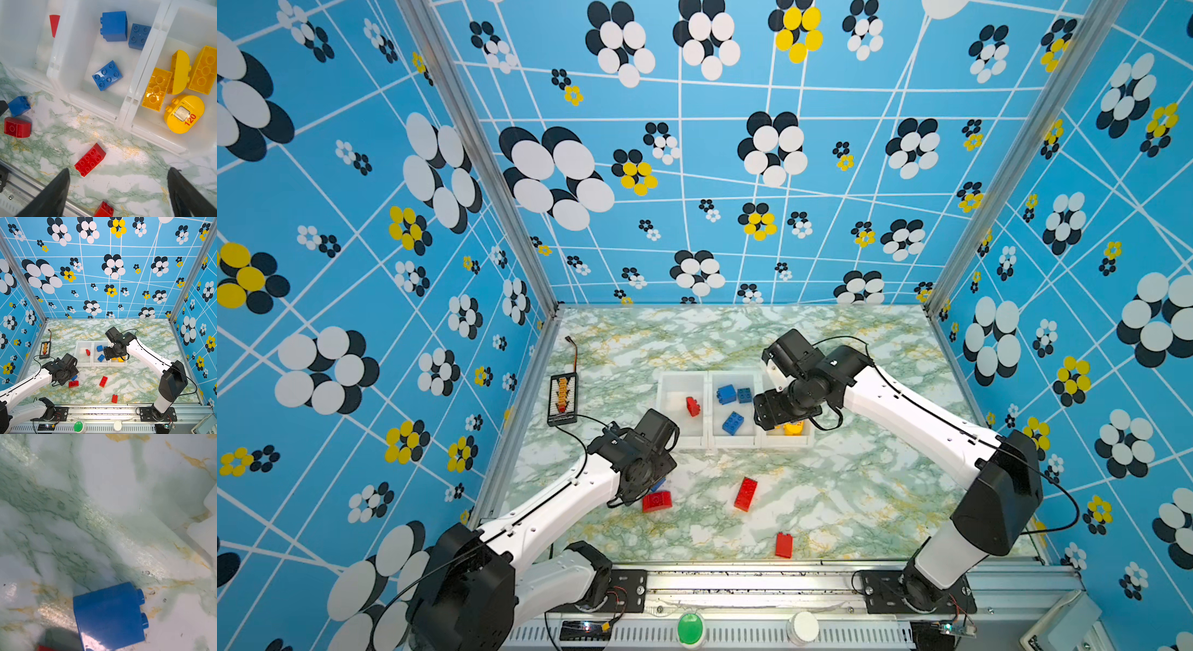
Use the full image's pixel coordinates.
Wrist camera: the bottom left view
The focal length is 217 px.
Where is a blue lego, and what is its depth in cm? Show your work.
Position in the image: (109, 621)
Opposite edges: (77, 628), (141, 611)
Size in the image = √((141 - 77)² + (628 - 611)²) = 66 px
True size ≈ 3.9 cm
Depth = focal length · true size / size in the image = 217 · 3.9 / 66 = 12.8 cm
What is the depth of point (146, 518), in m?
0.138
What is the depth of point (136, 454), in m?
0.130
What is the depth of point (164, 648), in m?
0.157
